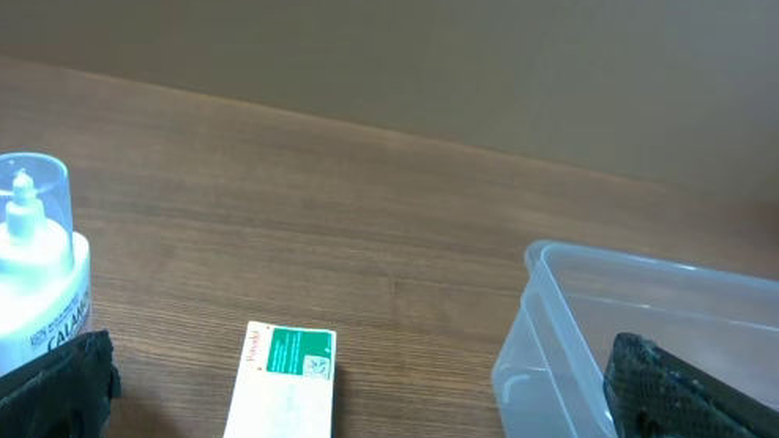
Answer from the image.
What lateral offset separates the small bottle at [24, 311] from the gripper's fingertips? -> Roughly 12.4 centimetres left for the small bottle at [24, 311].
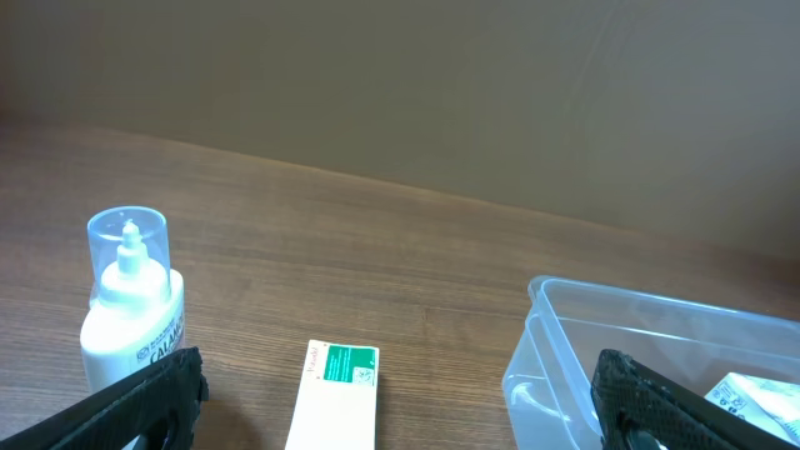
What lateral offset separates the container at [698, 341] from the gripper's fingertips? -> Roughly 23.5 centimetres right for the container at [698, 341].
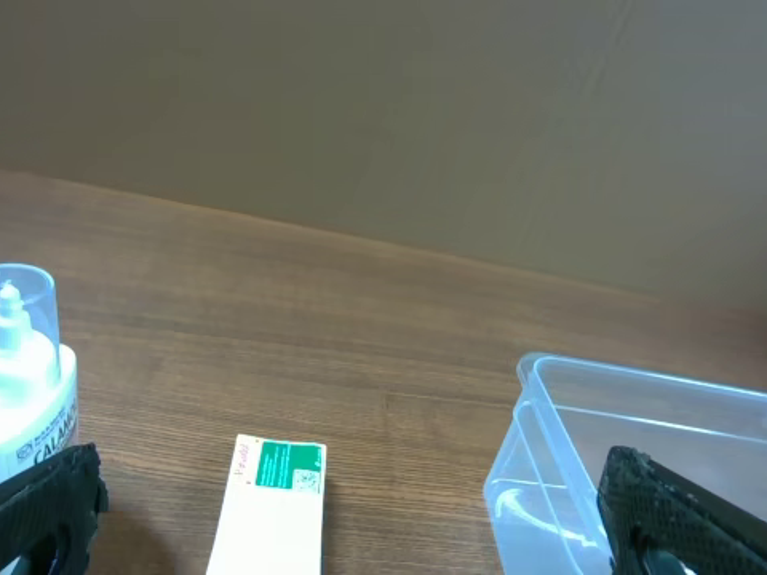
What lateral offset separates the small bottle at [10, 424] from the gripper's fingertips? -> Roughly 12.4 centimetres left for the small bottle at [10, 424].
